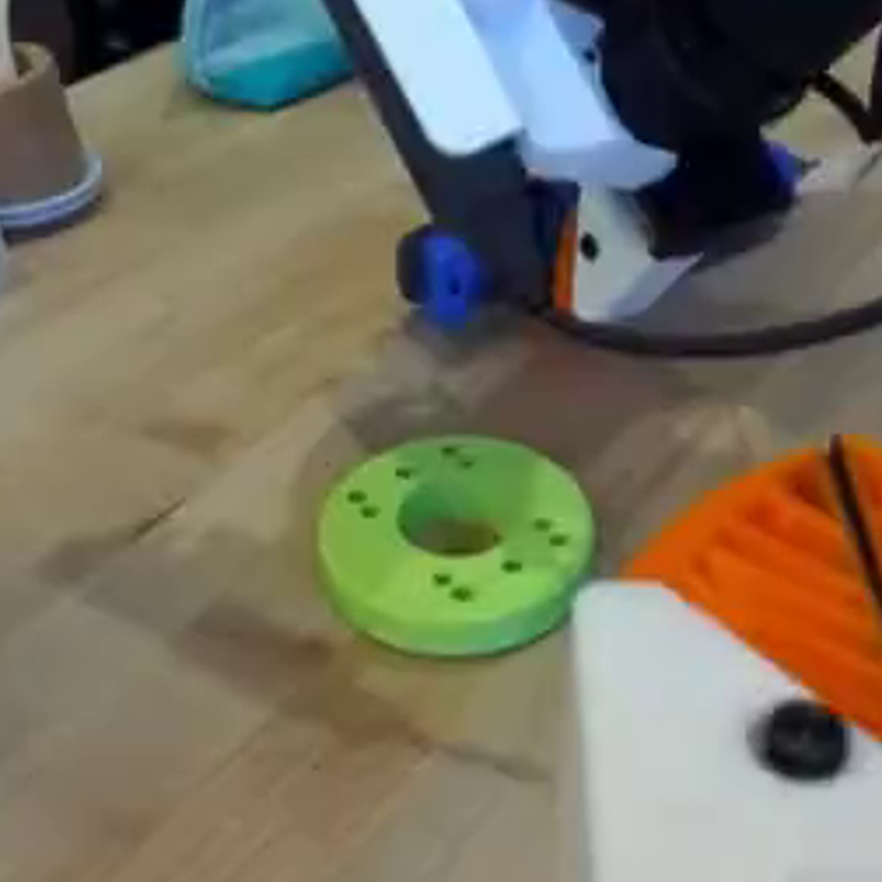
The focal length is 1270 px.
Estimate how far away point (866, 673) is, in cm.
12.8
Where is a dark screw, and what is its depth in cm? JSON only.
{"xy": [796, 733], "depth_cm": 11.4}
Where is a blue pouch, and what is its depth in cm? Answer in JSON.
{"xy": [260, 47], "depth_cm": 68.9}
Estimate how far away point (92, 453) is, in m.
0.47
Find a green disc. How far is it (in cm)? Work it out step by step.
Pixel: (456, 519)
Opposite edges: (320, 547), (589, 547)
Size in the image = 589 - 320 = 269 px
Actual size: about 8.4 cm
Distance from the camera = focal length * actual size / size in the image = 1270 * 8.4 / 269 = 39.7 cm
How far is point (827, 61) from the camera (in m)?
0.40
